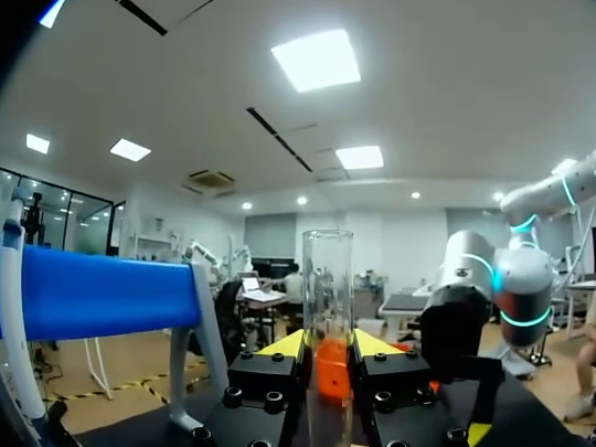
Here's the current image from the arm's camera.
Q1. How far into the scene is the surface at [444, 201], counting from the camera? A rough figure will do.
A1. The surface at [444, 201] sits about 429 cm away.

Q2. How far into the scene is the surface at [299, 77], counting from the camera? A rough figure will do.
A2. The surface at [299, 77] sits about 172 cm away.

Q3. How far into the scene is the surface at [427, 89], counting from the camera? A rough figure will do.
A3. The surface at [427, 89] sits about 166 cm away.

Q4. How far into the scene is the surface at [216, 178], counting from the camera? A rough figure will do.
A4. The surface at [216, 178] sits about 406 cm away.

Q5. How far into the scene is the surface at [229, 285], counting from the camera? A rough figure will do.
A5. The surface at [229, 285] sits about 152 cm away.

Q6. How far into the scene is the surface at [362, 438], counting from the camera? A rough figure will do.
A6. The surface at [362, 438] sits about 23 cm away.

